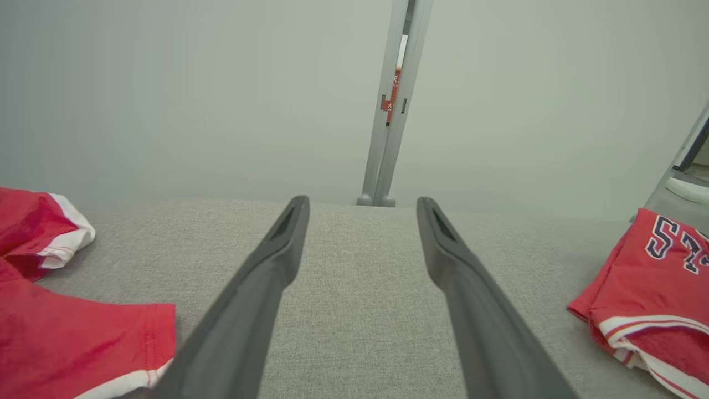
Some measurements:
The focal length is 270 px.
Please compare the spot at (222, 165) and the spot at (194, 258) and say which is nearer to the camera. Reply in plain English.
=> The spot at (194, 258) is closer.
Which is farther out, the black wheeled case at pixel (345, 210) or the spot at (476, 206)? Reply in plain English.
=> I don't see the black wheeled case anywhere in the frame.
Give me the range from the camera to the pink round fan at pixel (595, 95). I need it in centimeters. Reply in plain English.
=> This photo doesn't show any pink round fan.
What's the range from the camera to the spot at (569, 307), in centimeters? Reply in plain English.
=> The depth is 26.6 cm.
